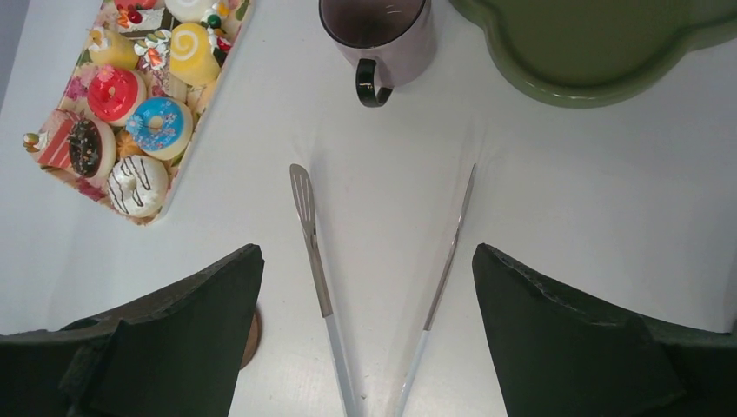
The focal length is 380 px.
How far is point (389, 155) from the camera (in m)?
0.363
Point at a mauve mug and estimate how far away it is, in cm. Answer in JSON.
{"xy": [380, 29], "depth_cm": 34.9}
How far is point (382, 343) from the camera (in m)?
0.345
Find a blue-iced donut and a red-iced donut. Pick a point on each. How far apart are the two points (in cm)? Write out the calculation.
Blue-iced donut: at (160, 126), depth ~ 40.5 cm
Red-iced donut: at (116, 93), depth ~ 42.0 cm
Offset in the image plane ~ 7.2 cm
Depth offset = 42.0 - 40.5 = 1.5 cm
Distance = sqrt(offset in the image plane**2 + depth offset**2) = sqrt(7.2**2 + 1.5**2) = 7.4 cm
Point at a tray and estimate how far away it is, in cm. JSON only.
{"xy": [581, 51], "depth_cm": 32.0}
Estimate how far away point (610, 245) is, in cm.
30.4
